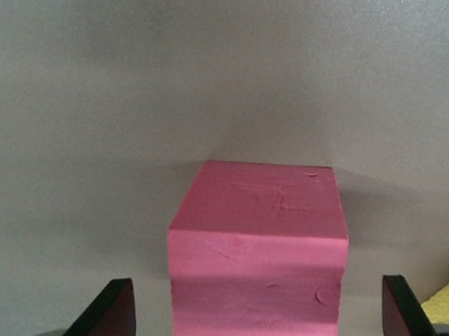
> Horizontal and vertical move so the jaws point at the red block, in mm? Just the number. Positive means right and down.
[2, -11]
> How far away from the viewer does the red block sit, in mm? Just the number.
143
